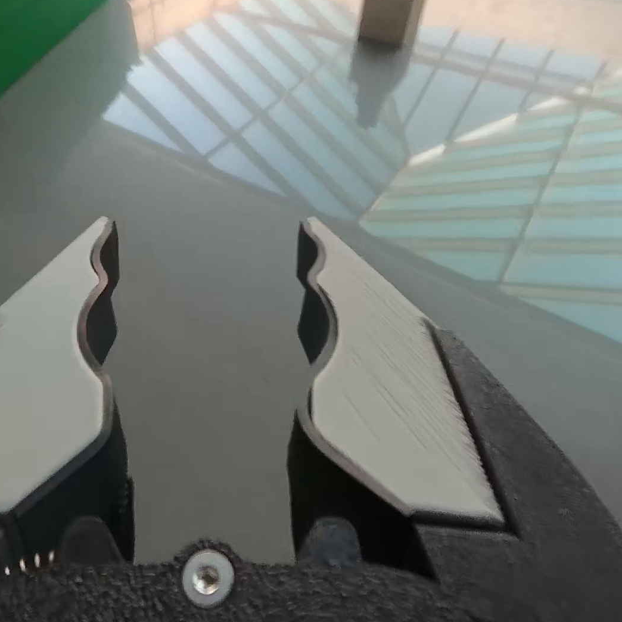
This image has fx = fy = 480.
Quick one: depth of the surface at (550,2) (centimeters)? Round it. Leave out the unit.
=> 58
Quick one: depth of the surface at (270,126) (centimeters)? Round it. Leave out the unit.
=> 38
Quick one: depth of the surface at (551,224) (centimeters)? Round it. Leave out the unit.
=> 34
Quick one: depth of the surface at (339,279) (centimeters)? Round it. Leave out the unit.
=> 11
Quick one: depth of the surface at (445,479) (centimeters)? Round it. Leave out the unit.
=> 7
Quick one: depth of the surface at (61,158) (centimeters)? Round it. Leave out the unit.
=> 33
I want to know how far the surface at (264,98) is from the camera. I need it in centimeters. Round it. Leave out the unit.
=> 41
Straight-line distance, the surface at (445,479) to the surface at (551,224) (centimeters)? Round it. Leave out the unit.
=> 31
